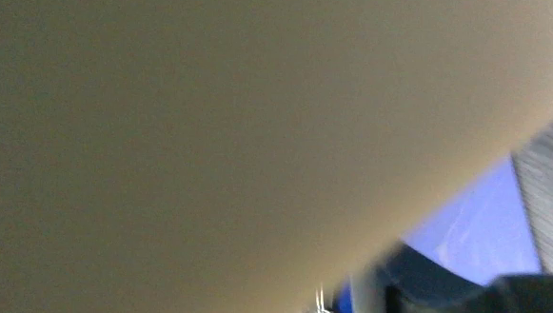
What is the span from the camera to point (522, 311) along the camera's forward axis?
0.031 meters

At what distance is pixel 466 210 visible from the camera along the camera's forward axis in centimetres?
14.2

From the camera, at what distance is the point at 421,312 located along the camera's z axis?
0.155 ft

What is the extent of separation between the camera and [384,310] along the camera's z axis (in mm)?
68

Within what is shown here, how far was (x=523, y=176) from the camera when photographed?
0.489ft

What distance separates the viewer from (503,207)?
150mm

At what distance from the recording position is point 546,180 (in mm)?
143

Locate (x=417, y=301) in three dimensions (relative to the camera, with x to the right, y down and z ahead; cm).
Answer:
(1.7, 1.8, 4.9)

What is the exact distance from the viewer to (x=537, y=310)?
3.1 centimetres

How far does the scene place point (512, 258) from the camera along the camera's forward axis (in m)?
0.155

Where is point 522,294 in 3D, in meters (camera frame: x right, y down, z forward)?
(0.020, 0.011, 0.032)
